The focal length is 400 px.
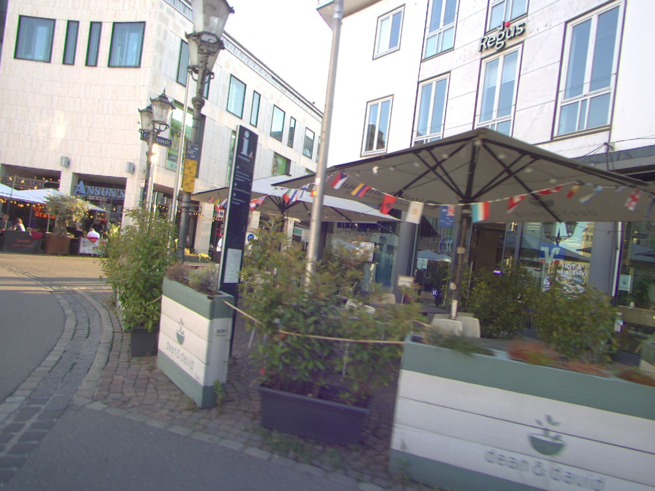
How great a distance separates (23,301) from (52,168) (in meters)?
19.8

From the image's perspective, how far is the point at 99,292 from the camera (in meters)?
9.48

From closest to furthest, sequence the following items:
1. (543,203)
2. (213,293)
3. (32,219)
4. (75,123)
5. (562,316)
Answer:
(213,293)
(562,316)
(543,203)
(75,123)
(32,219)

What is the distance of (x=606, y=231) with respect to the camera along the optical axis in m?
8.19

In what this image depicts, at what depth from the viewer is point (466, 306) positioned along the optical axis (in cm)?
732

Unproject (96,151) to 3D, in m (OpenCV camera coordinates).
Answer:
(-13.21, -5.19, 23.08)

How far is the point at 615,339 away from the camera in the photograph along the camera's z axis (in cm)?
490

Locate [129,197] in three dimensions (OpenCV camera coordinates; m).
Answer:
(-11.00, -2.60, 22.37)

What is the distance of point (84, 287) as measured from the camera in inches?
395

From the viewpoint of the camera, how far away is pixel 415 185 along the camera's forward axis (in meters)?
7.10

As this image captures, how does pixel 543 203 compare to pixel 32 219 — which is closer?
pixel 543 203

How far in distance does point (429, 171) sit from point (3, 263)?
13.2 m

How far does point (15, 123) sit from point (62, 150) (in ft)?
10.5

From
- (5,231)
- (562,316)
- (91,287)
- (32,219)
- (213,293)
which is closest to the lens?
(213,293)

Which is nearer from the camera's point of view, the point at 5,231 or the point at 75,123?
the point at 5,231

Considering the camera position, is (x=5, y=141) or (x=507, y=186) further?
(x=5, y=141)

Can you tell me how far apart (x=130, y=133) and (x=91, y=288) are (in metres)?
15.2

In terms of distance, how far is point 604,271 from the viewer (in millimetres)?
8138

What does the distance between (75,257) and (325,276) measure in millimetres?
17953

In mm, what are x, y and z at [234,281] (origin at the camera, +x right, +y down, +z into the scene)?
(-1177, 438, 5106)

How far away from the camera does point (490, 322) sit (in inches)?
273

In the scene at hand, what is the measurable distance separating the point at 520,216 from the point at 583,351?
287 centimetres

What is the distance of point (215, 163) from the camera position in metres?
27.5
